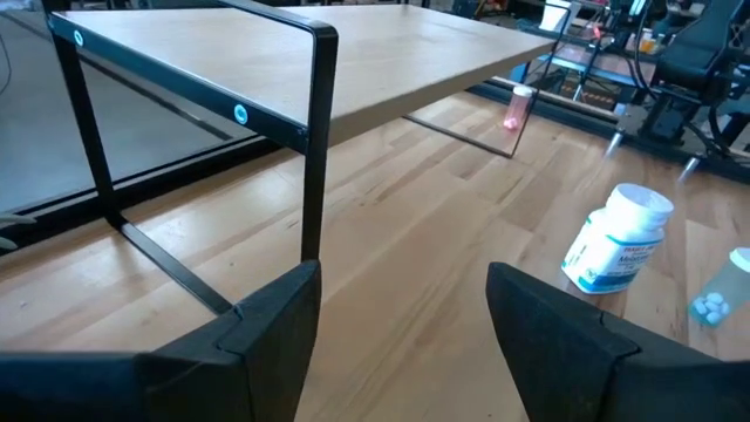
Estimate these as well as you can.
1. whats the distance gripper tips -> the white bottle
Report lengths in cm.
23.0 centimeters
